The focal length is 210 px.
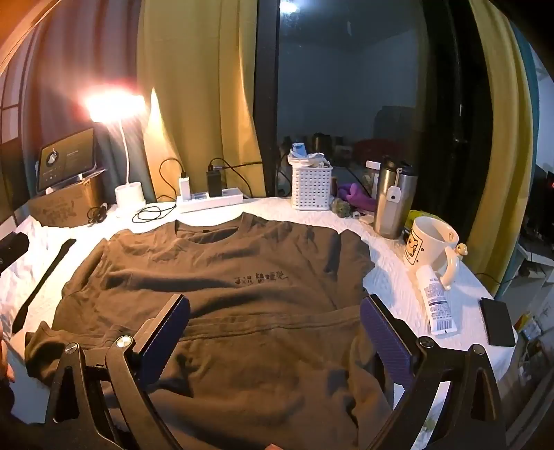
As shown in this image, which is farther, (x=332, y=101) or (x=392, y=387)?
(x=332, y=101)

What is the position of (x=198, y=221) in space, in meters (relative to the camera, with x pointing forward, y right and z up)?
(0.497, -0.188, 0.039)

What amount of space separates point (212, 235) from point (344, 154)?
1.868 ft

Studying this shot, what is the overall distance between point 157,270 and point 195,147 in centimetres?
36.6

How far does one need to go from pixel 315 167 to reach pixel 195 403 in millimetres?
501

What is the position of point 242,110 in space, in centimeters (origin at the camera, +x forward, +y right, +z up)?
(44.8, -7.9, 30.6)

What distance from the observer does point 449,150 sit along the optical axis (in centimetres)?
64.5

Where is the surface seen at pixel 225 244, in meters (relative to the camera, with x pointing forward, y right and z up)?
(0.401, -0.096, -0.014)

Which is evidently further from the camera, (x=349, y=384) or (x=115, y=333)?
(x=115, y=333)

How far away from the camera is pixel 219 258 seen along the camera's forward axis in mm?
365

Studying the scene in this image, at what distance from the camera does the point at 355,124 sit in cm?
66.0

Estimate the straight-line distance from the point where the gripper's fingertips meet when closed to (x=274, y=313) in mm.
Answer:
145

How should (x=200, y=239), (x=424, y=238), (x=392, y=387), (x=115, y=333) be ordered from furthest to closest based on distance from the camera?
(x=200, y=239) → (x=424, y=238) → (x=115, y=333) → (x=392, y=387)

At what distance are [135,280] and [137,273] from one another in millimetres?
14

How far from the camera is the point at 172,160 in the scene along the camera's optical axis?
516 millimetres

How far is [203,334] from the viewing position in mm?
230

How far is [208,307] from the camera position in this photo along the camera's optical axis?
26.8cm

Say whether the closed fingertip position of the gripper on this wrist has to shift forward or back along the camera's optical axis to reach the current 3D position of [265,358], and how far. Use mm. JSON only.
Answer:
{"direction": "forward", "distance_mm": 77}

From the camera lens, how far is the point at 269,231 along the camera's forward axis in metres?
0.427

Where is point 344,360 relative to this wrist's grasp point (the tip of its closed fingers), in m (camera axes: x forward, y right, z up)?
(0.068, 0.075, -0.099)

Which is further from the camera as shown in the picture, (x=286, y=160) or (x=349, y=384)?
(x=286, y=160)

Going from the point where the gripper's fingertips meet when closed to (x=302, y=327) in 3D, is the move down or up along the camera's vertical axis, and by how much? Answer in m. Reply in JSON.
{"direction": "down", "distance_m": 0.073}

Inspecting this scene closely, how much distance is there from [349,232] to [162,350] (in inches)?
15.55

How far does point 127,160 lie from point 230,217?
37.6 centimetres

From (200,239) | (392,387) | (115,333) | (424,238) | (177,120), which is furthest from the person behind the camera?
(177,120)

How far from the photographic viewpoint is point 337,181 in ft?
2.024

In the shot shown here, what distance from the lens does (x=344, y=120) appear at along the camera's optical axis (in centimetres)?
64.1
